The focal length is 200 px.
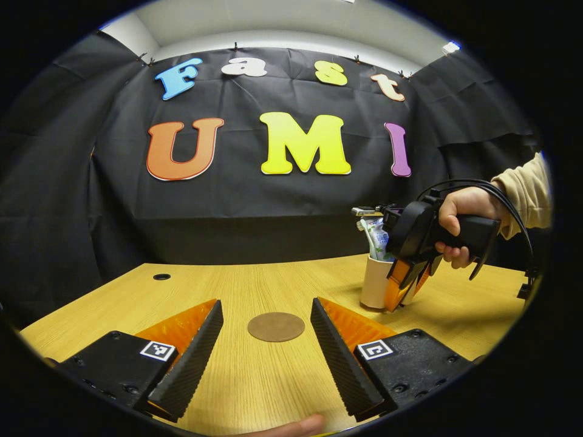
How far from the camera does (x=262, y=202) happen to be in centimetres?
63.9

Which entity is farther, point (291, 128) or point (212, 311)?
point (291, 128)

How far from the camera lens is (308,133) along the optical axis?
68.1 centimetres

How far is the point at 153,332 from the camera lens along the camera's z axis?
0.07 meters

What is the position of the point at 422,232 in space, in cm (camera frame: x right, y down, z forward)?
(17.8, 2.0, 21.8)

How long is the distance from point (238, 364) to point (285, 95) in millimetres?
941

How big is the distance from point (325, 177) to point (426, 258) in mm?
527

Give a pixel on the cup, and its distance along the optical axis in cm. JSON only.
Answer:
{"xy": [373, 282], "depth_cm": 30.0}

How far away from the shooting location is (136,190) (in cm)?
50.5

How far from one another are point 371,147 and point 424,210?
0.66 metres

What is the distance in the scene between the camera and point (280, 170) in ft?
2.16

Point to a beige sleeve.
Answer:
(528, 194)

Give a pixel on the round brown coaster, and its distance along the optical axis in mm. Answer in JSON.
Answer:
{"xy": [276, 326], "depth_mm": 264}

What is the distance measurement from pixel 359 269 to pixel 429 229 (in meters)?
0.38

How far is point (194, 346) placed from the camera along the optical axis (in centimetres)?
7.1

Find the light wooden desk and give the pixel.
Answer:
(260, 376)

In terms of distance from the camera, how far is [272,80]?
66.5 cm

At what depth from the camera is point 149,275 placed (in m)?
0.43

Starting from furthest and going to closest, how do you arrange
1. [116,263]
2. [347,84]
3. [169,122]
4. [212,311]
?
[347,84] > [169,122] > [116,263] > [212,311]

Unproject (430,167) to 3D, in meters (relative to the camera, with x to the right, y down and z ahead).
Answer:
(0.771, -0.318, 0.833)

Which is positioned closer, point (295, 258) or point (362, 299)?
point (362, 299)
